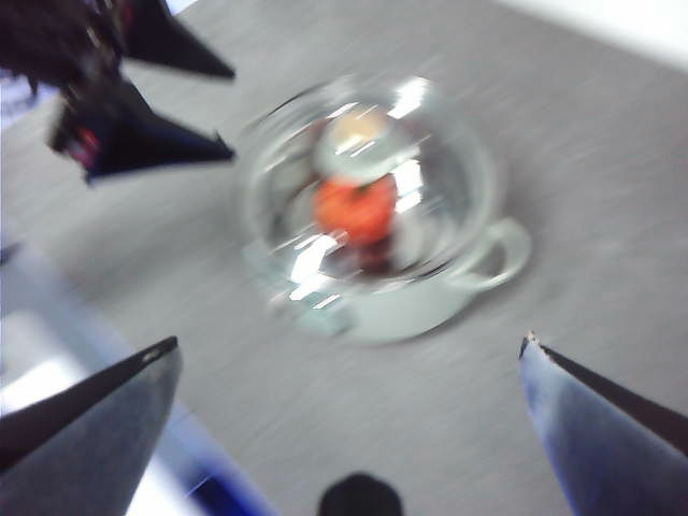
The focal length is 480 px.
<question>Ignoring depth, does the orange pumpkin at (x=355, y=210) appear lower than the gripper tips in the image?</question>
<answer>No.</answer>
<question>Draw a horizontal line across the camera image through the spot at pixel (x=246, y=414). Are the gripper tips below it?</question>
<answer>No.</answer>
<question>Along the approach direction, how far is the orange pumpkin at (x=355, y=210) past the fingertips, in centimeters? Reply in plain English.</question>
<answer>Still 33.4 centimetres.</answer>
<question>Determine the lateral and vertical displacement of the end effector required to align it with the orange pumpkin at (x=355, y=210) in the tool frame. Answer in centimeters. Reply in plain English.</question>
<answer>Shift 0.3 centimetres right and 5.4 centimetres down.</answer>
